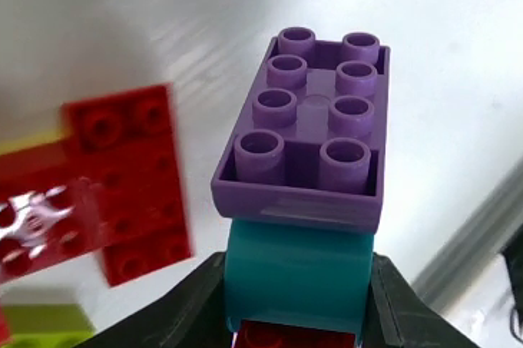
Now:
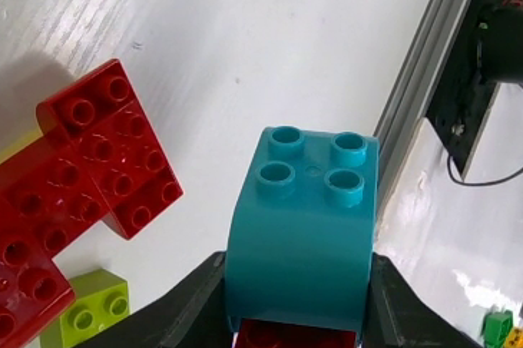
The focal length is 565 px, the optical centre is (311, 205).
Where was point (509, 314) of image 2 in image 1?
out of view
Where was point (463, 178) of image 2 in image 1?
[521, 333]
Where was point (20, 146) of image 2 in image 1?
[32, 144]
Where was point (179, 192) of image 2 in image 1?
[188, 254]
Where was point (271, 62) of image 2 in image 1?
hidden
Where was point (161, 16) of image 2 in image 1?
[244, 56]
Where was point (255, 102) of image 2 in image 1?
hidden
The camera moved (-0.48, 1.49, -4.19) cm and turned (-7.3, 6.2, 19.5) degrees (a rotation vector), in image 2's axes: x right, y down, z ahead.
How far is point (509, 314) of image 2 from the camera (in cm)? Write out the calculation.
Same point in image 1: out of view, so can't triangulate
Depth by eye: about 75.1 cm
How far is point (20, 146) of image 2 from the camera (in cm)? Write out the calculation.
Same point in image 1: (32, 144)
Lens distortion: small
With the camera's turn undone = (32, 144) rotated by (7.3, -6.2, -19.5) degrees = (-69, 181)
Parallax in x = -69 - 20 = -89 px
Pixels from centre = -69 - 311 = -380 px
Depth = (focal length * move right - pixels from centre * move ahead) / parallax = (565 * (-0.48) - (-380) * (-4.19)) / (-89) = (-271.2 - 1592.2) / (-89) = -1863.4 / (-89) = 20.9 cm
